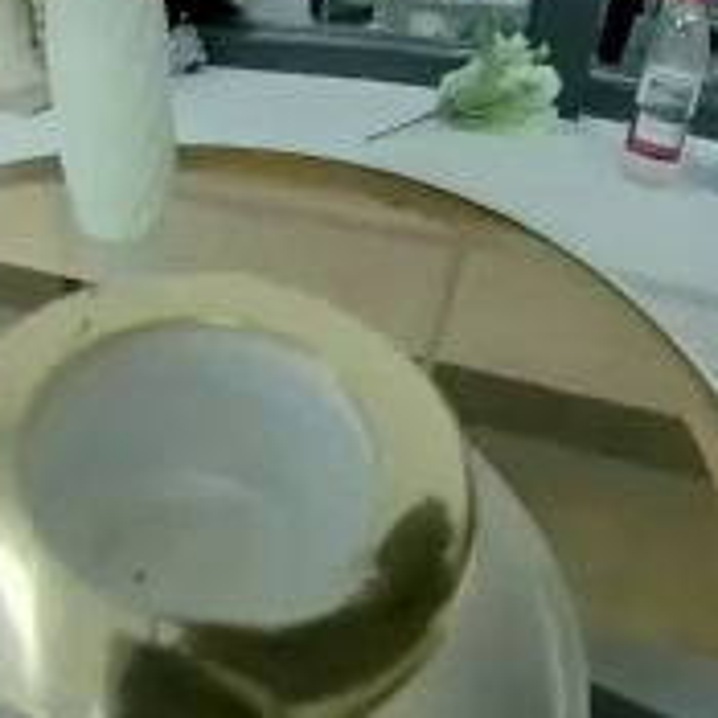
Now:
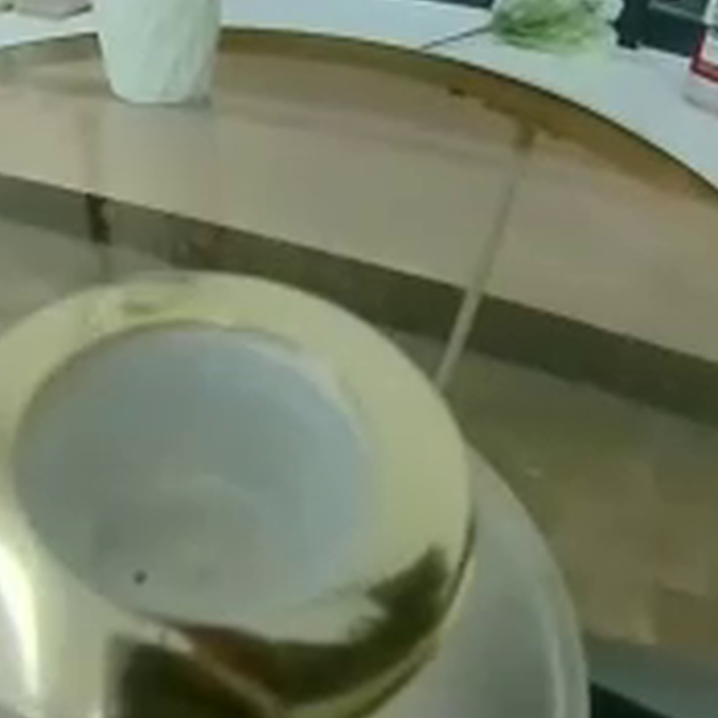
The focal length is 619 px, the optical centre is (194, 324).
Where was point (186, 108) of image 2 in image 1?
[145, 241]
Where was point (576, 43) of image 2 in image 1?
[519, 121]
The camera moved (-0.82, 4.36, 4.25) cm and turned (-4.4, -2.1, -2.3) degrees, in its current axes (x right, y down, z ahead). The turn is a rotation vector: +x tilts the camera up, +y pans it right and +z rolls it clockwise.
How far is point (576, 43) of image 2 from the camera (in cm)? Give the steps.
In image 1: (519, 121)
Lens distortion: too large to triangulate
Estimated depth ≈ 64.2 cm
